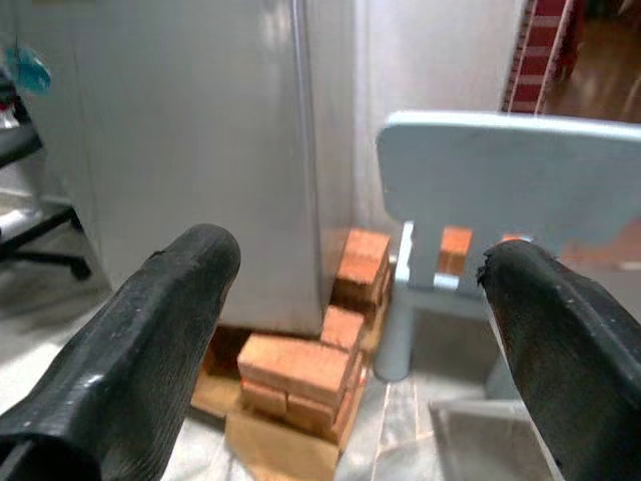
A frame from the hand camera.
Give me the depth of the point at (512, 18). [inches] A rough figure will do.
About 27 in
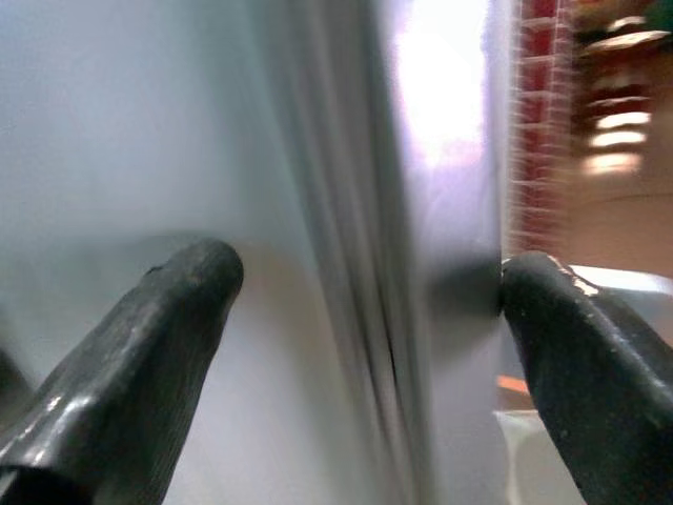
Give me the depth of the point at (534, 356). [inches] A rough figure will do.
About 3 in
